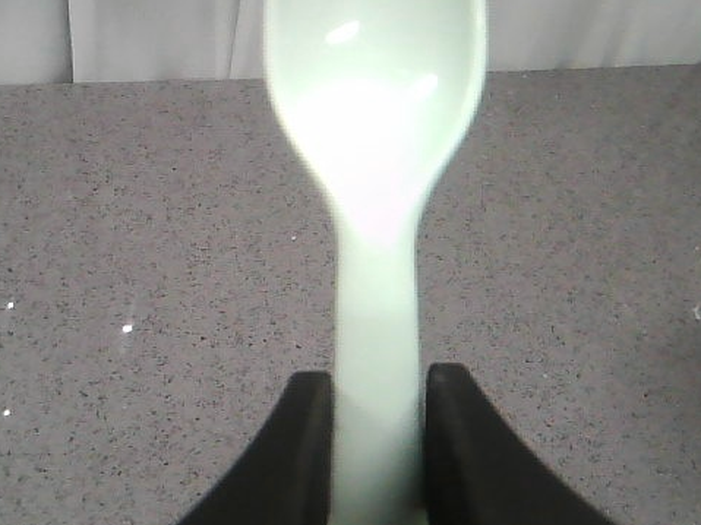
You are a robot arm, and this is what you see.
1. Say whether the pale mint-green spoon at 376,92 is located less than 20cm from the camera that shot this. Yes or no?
yes
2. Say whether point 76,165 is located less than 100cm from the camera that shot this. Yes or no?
yes
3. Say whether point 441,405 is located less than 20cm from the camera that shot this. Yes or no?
yes
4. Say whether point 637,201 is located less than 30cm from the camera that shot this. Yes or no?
no
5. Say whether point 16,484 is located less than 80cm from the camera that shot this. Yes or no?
yes
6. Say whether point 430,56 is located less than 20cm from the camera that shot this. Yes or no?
yes
